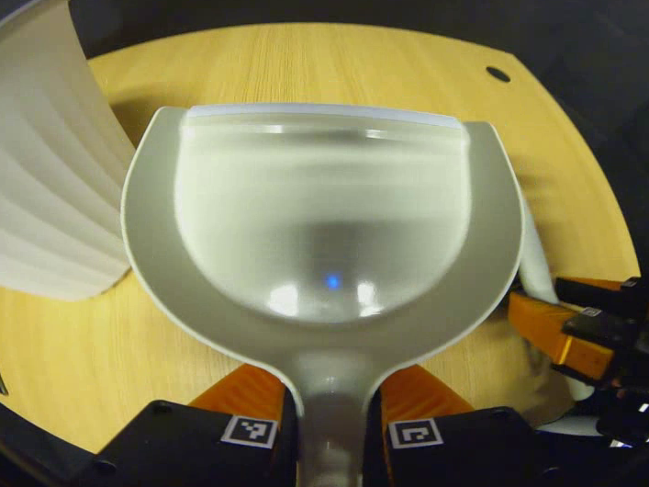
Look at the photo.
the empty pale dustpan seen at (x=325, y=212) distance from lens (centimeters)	15
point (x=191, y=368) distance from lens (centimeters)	19
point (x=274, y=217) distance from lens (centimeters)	15
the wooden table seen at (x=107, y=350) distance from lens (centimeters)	18
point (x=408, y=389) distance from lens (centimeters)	9
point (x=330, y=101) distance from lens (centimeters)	29
